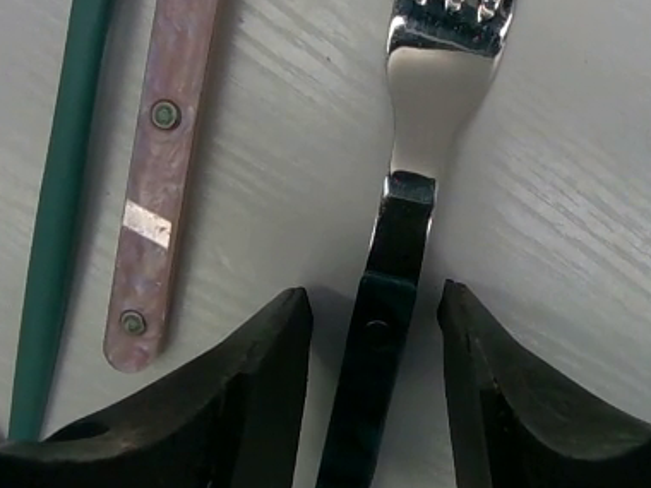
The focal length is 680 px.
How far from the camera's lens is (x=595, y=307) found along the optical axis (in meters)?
0.142

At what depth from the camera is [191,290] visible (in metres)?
0.153

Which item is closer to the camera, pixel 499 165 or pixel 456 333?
pixel 456 333

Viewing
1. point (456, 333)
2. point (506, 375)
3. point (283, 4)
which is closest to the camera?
point (506, 375)

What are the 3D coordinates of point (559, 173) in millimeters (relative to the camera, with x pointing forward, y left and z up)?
(137, -49, 15)

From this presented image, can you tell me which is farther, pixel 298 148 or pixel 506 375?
pixel 298 148

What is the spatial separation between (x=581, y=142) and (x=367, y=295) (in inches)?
2.14

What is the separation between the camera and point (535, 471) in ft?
0.136

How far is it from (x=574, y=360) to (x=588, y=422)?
77 mm

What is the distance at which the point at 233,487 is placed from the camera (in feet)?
0.253

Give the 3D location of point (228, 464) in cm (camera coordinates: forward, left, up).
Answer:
(7.7, 1.0, -2.4)

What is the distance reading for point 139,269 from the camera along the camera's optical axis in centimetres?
14.5

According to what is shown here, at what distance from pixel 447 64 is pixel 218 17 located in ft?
0.154

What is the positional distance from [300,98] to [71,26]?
48 millimetres

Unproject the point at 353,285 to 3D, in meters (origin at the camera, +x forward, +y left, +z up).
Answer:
(0.148, -0.006, -0.009)

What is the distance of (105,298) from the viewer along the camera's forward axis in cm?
15.7

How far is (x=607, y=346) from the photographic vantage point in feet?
0.472

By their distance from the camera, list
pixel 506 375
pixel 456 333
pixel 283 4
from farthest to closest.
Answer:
pixel 283 4, pixel 456 333, pixel 506 375

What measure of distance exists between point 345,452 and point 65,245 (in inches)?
2.94

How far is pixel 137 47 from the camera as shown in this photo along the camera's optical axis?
142 mm

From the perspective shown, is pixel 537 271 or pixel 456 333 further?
pixel 537 271

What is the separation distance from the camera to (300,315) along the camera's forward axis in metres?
0.129
